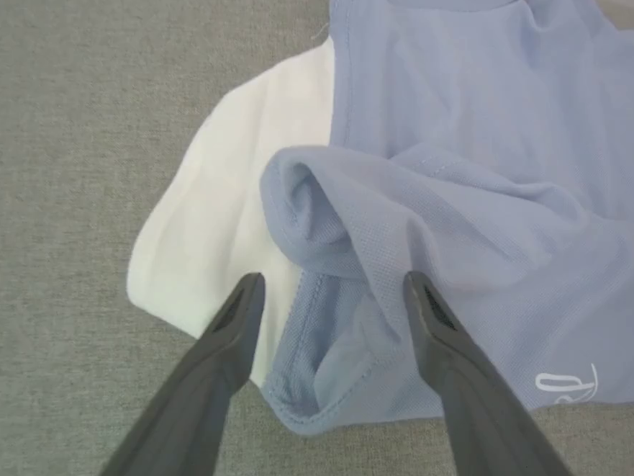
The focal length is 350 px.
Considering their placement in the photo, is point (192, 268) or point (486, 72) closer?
point (192, 268)

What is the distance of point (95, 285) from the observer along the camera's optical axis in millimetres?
153

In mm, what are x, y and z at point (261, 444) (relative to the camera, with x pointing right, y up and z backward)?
(-22, -84, -145)

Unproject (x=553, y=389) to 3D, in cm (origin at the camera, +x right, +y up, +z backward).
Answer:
(10.8, -7.0, -15.1)

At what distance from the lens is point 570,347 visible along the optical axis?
0.510 ft

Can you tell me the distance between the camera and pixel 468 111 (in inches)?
7.56

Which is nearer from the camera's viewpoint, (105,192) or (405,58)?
(105,192)

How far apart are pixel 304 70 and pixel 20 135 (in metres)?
0.137

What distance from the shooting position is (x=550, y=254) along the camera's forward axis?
15.7cm

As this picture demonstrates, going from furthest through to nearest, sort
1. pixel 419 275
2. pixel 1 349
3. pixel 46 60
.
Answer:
pixel 46 60 > pixel 1 349 > pixel 419 275

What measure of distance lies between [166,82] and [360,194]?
129 mm

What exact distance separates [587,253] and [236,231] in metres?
0.169

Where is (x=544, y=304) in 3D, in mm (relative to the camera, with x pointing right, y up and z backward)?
(106, -31, -155)

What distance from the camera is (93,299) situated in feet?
0.496

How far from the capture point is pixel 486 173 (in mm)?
171

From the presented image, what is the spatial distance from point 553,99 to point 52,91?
0.923 ft

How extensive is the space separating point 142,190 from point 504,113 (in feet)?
0.651

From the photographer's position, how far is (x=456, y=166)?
170mm

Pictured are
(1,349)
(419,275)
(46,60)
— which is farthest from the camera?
(46,60)

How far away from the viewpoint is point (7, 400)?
139 millimetres

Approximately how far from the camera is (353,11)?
20.0 cm

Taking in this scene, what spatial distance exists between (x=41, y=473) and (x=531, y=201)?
0.788 feet
